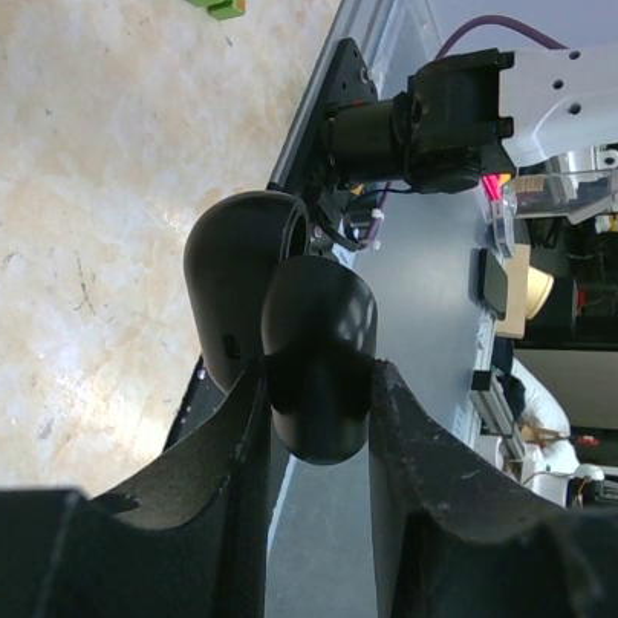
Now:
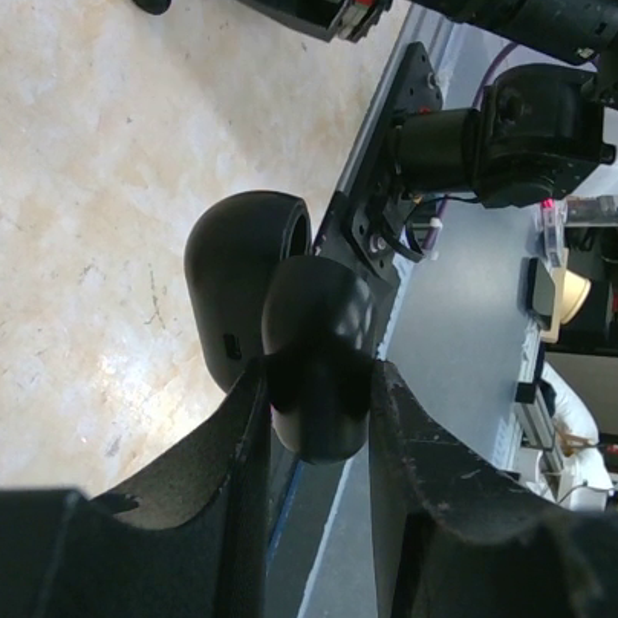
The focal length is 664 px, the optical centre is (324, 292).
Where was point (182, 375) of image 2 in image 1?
[116, 360]
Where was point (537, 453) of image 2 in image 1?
[497, 440]
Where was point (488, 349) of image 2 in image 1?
[441, 338]
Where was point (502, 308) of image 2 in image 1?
[453, 298]
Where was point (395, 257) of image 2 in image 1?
[334, 247]
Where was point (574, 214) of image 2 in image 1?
[524, 206]
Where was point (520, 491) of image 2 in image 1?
on the gripper
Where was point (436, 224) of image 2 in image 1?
[378, 214]
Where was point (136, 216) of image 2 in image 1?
[60, 205]
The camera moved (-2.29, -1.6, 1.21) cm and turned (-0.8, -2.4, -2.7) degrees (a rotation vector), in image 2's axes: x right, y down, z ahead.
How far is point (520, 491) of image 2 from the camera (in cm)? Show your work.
Same point in image 1: it moves with the camera, so can't triangulate
Depth by eye: about 7.8 cm
